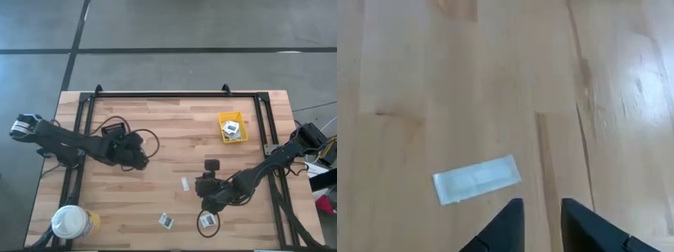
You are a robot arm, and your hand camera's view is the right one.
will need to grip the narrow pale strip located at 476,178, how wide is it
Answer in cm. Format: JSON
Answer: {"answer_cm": 2.2}
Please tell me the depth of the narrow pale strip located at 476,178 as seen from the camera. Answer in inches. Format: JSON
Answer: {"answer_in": 8.5}
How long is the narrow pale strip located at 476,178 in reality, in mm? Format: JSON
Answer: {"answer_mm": 62}
